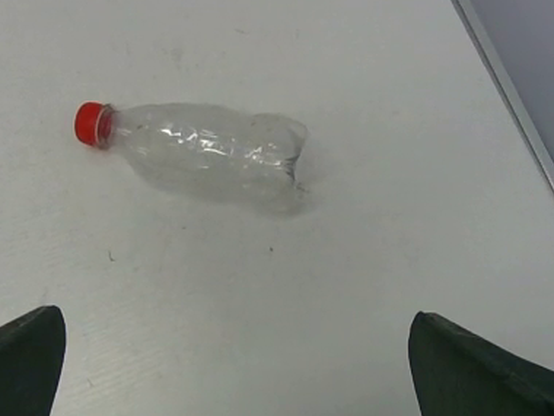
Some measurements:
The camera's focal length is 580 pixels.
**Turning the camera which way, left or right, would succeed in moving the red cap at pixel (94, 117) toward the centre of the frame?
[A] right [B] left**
B

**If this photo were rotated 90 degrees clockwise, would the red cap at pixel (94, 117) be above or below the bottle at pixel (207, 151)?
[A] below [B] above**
B

